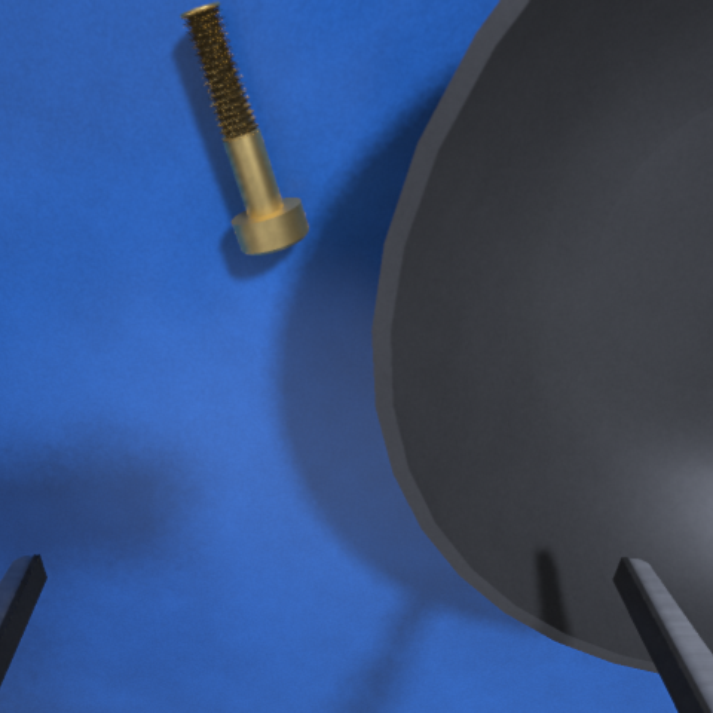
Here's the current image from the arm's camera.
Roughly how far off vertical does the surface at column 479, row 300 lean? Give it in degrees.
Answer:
50
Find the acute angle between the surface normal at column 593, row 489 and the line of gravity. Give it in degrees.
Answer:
40
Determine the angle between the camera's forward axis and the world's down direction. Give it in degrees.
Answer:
29
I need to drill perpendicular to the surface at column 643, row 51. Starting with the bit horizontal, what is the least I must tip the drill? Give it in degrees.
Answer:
58
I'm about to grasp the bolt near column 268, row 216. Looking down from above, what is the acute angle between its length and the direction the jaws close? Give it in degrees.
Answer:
73
